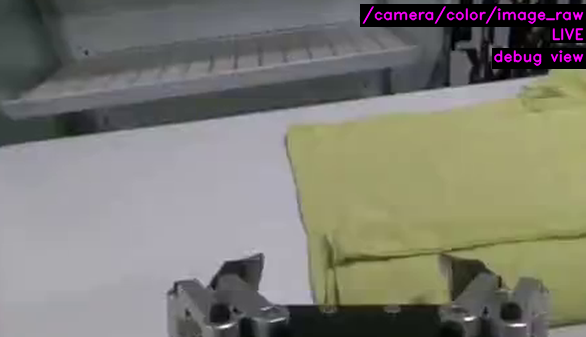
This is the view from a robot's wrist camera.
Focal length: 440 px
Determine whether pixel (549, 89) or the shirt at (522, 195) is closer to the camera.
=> The shirt at (522, 195).
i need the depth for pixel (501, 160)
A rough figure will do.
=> Approximately 36 centimetres.
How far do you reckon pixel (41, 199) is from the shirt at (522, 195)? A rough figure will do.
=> It's about 40 centimetres.
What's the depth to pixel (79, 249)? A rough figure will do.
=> Roughly 33 centimetres.
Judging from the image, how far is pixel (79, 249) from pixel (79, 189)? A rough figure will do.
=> 10 centimetres or so.
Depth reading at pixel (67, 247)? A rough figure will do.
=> Close to 33 centimetres.
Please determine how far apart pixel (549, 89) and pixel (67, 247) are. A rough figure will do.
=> Estimated: 50 centimetres.
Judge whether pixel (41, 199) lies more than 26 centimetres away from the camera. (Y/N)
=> Y.
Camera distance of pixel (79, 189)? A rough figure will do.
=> Somewhere near 41 centimetres.
